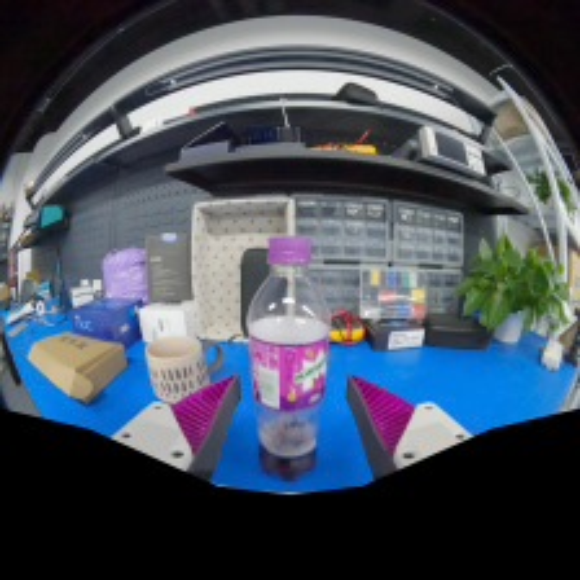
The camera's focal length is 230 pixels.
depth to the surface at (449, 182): 17.1 inches
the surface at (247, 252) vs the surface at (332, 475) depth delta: 13.0 inches
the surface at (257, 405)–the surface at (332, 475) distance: 5.1 inches
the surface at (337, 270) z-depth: 23.5 inches
